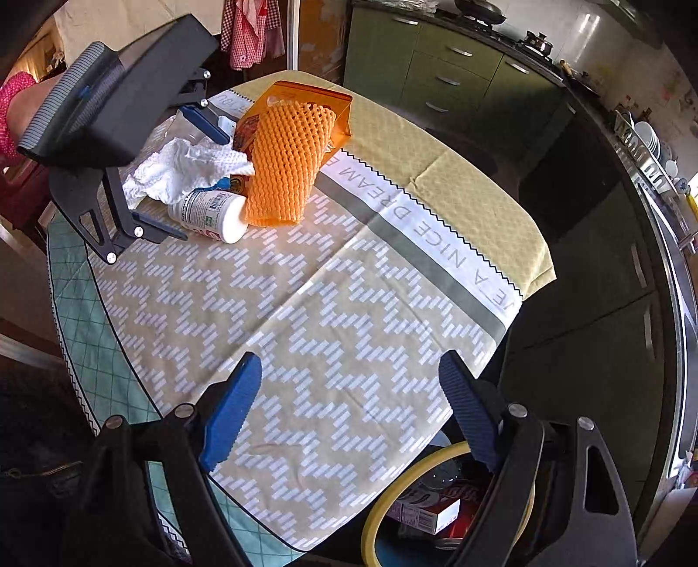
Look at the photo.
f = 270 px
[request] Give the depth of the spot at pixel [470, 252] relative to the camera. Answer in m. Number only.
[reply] 0.271
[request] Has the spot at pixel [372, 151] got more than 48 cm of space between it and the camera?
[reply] no
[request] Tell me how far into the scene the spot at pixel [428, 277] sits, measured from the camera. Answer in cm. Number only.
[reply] 25.2
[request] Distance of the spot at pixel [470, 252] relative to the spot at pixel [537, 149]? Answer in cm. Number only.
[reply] 152.9
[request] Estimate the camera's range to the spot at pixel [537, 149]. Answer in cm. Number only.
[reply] 113.1
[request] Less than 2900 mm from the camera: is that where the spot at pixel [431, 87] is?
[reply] yes
